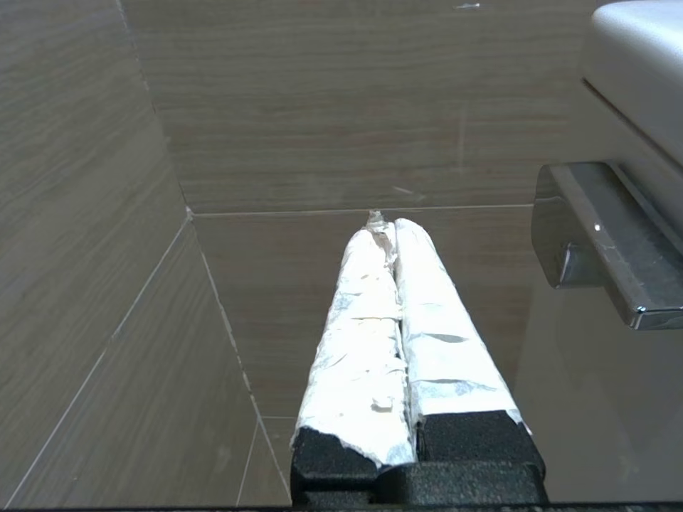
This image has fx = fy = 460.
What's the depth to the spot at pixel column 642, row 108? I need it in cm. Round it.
17cm.
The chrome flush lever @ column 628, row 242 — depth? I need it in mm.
154mm.
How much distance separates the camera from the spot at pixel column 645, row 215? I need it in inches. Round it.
6in.
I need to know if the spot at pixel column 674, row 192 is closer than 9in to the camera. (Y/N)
Y.
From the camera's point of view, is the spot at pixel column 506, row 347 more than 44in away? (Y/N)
N.
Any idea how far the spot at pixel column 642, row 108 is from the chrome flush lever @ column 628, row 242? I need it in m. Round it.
0.06m.
